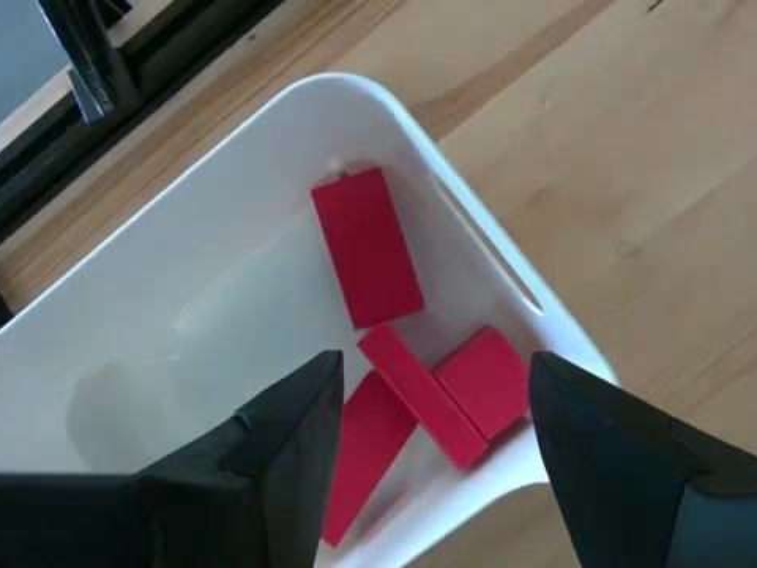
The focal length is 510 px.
Which way should the wrist camera pan, right or left, to push the white bin at (x=196, y=308) out of the image soonest? -> right
Is the white bin at (x=196, y=308) closer to the image's left edge than to its right edge? -> yes
